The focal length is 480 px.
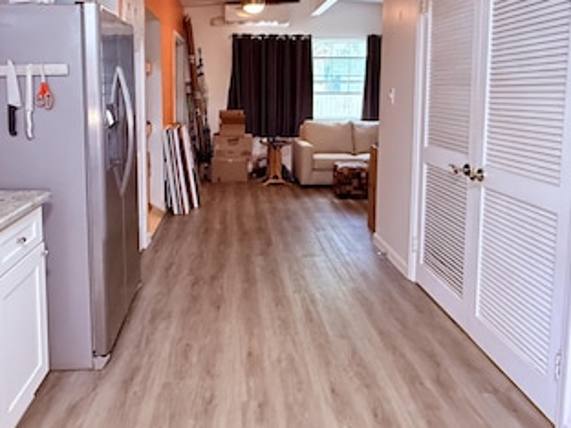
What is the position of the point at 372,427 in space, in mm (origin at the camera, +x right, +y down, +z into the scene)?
(318, 789, 2045)

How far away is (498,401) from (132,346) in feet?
5.48

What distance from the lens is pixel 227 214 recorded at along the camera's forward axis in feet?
16.3

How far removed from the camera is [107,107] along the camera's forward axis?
6.78ft

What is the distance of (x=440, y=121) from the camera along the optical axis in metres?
2.79

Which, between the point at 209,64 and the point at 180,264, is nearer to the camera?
the point at 180,264

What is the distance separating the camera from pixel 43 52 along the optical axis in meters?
1.86

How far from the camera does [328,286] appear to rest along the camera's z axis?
330 centimetres

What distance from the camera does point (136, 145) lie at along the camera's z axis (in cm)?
271

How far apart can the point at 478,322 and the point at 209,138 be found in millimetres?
5097

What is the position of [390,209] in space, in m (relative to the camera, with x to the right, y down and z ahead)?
(0.77, -0.07, 3.70)

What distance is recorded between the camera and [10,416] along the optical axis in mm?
1735

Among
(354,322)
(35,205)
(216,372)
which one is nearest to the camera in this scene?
(35,205)

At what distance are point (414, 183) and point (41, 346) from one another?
2.28 metres

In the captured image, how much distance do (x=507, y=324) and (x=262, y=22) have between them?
561cm

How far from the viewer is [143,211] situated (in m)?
3.60

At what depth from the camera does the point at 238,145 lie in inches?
252

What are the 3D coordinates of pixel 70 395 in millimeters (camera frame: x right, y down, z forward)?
(-929, 750, 2129)

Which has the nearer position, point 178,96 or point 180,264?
point 180,264

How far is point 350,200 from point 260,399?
151 inches

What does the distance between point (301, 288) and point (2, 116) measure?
2066mm

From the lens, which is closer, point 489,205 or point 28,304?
point 28,304

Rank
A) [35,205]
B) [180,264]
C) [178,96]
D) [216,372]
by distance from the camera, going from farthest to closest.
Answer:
[178,96] > [180,264] > [216,372] > [35,205]
